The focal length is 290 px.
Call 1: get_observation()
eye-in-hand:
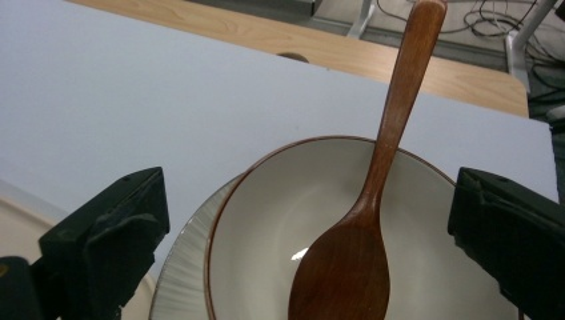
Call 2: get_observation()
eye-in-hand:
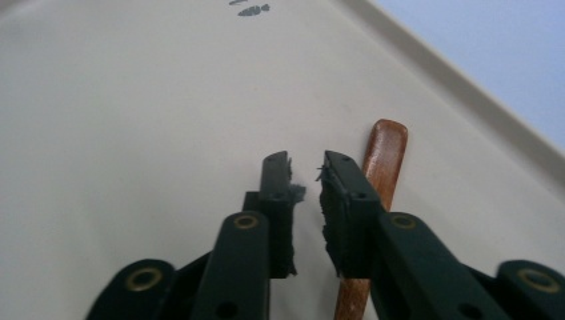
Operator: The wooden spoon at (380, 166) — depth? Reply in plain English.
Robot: The distance from the camera to the wooden spoon at (380, 166) comes out to 12.9 centimeters.
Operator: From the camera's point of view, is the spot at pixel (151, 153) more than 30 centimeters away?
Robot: no
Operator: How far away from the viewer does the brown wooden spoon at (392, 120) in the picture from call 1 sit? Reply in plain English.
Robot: The depth of the brown wooden spoon at (392, 120) in the picture from call 1 is 13.7 centimeters.
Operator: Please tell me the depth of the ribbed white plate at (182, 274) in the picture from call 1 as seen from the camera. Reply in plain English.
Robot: From the lens, the ribbed white plate at (182, 274) in the picture from call 1 is about 15.2 centimeters away.
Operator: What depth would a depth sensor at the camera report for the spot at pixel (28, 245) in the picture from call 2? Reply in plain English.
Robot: The spot at pixel (28, 245) in the picture from call 2 is at a depth of 13.9 centimeters.
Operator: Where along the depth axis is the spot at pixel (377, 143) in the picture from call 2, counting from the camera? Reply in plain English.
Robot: The distance between the lens and the spot at pixel (377, 143) in the picture from call 2 is 13.4 centimeters.
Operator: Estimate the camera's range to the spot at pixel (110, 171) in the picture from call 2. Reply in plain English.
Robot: Looking through the camera, the spot at pixel (110, 171) in the picture from call 2 is about 15.0 centimeters away.
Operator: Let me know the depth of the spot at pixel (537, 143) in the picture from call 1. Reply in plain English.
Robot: From where the picture was taken, the spot at pixel (537, 143) in the picture from call 1 is about 23.4 centimeters away.
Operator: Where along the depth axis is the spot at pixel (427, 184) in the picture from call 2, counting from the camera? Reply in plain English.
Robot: The distance between the lens and the spot at pixel (427, 184) in the picture from call 2 is 12.9 centimeters.
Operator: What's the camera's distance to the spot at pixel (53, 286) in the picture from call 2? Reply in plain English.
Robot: Measured from the camera, the spot at pixel (53, 286) in the picture from call 2 is 13.0 centimeters away.
